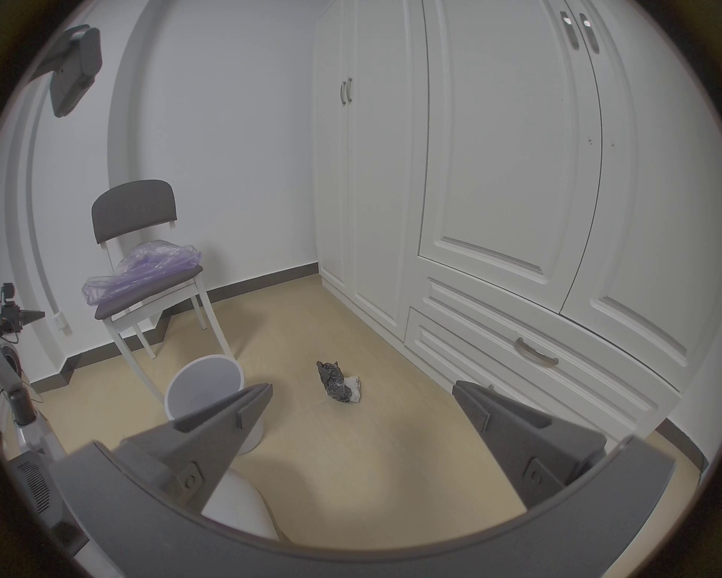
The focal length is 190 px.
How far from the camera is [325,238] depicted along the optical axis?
3.553 ft

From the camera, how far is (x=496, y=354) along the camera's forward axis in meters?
0.417

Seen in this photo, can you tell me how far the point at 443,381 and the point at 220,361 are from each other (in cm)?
71.9

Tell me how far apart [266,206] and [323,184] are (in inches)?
17.57

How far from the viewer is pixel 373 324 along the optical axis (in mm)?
924

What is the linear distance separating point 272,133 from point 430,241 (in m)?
1.170

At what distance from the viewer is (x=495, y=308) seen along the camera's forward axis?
1.309 ft

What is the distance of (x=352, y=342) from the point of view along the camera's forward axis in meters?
0.861

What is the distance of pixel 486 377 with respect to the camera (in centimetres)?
46.2

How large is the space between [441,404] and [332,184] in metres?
1.018

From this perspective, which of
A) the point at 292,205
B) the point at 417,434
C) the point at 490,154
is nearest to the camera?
the point at 490,154

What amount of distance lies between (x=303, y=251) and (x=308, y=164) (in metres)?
0.611

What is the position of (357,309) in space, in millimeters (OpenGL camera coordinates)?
(-16, -99, -1001)

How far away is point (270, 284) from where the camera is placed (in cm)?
132.4

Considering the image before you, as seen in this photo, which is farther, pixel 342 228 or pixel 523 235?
pixel 342 228

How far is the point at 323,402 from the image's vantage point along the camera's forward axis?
0.599 metres

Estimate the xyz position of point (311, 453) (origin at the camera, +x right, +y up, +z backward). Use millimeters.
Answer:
(-142, -465, -445)

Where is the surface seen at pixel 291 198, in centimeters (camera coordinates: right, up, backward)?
(-45.9, 60.4, -117.7)

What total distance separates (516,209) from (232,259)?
1.390 meters

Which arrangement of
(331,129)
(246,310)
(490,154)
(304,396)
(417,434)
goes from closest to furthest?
1. (490,154)
2. (417,434)
3. (304,396)
4. (331,129)
5. (246,310)

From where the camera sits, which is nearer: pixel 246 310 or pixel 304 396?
pixel 304 396

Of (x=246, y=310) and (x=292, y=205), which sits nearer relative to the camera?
(x=246, y=310)

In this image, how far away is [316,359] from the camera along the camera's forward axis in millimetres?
770
